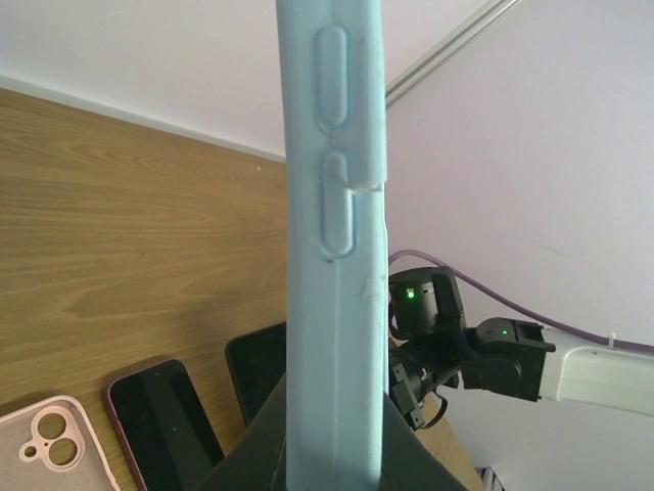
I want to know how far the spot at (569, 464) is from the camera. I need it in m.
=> about 0.708 m
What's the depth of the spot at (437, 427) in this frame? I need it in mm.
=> about 690 mm
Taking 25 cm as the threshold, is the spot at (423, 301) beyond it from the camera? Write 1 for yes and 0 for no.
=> 1
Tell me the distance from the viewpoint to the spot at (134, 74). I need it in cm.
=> about 46.0 cm
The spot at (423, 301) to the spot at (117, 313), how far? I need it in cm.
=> about 28.1 cm
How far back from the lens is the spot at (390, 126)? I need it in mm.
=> about 821 mm
